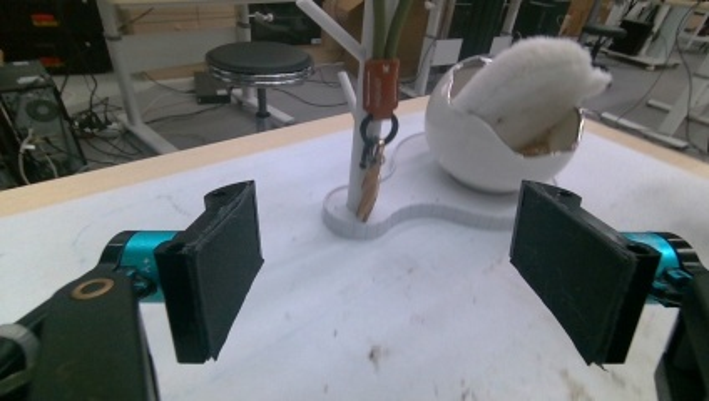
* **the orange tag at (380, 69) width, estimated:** 0.9 in
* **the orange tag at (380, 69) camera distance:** 9.0 in
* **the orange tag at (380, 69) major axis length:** 1.4 in
